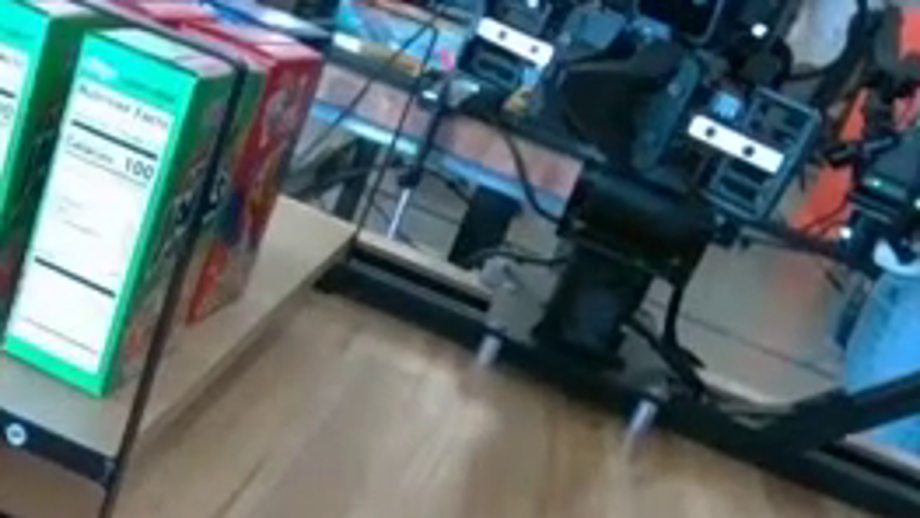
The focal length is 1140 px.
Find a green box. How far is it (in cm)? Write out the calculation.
Position in the image: (141, 124)
Opposite edges: (72, 384), (166, 40)
Size in the image = sqrt((166 - 72)^2 + (384 - 40)^2) = 357 px
Actual size: about 12.5 cm
Distance from the camera = focal length * actual size / size in the image = 1140 * 12.5 / 357 = 39.9 cm
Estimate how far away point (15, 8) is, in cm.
37.2
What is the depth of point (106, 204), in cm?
38.5
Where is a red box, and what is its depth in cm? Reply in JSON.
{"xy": [292, 92], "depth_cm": 49.4}
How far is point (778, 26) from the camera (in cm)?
57.4
